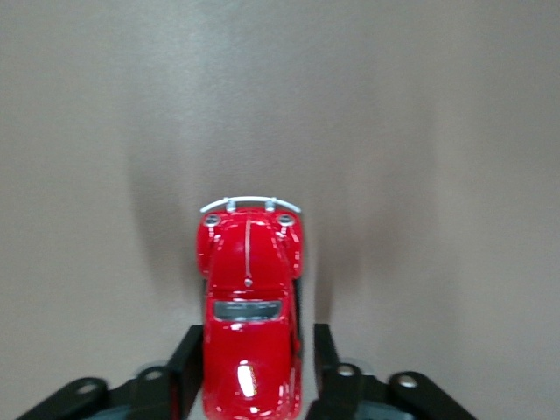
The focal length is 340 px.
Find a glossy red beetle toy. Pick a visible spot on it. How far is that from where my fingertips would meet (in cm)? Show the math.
Where the fingertips would meet: pixel (261, 342), depth ≈ 16.4 cm
Glossy red beetle toy: pixel (249, 247), depth ≈ 13.7 cm
Ahead = object depth - fingertip depth = 13.7 - 16.4 = -2.7 cm
Right of the fingertips ≈ -0.3 cm
Down from the fingertips ≈ -4.9 cm
Total distance = √(ahead² + right² + down²) = √((-2.7)² + (-0.3)² + (-4.9)²) = 5.6 cm
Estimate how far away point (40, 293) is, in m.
0.160
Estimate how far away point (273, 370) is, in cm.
13.3
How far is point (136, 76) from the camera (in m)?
0.150
